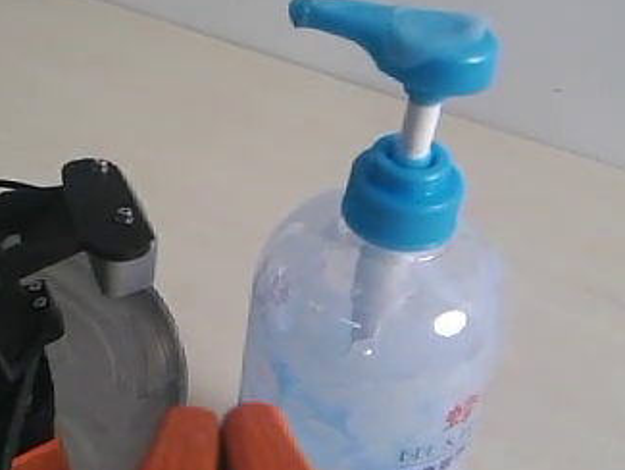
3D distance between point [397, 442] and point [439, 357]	3 cm
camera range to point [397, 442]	32 cm
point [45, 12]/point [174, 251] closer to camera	point [174, 251]
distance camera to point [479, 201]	65 cm
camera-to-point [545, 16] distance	65 cm
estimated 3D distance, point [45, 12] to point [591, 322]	49 cm
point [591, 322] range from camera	57 cm
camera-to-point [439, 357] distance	30 cm
